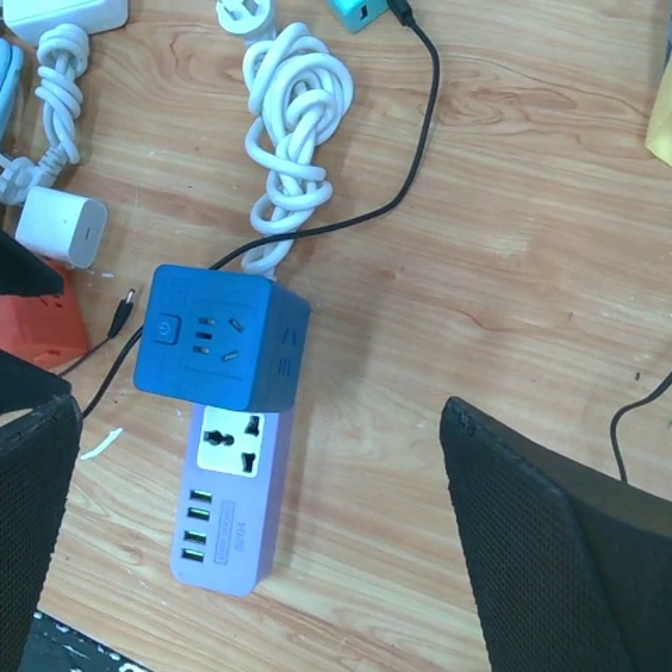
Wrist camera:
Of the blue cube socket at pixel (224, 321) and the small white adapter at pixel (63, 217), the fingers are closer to the blue cube socket.
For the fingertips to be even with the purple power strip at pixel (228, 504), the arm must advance 0.054 m.
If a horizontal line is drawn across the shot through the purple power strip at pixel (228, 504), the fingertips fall above it.
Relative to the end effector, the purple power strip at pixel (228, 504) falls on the left.
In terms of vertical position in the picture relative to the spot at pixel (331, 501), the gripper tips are further up.
